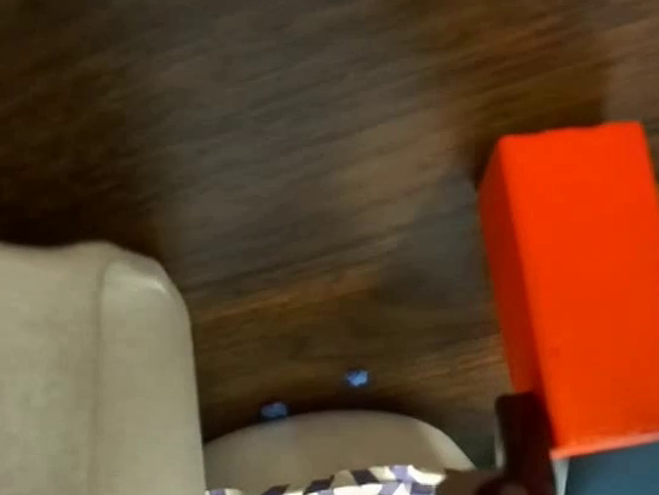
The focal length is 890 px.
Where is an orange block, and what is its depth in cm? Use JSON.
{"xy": [586, 294], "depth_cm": 16.0}
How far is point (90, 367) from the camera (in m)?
0.137
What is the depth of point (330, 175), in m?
0.182
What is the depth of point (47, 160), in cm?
16.2
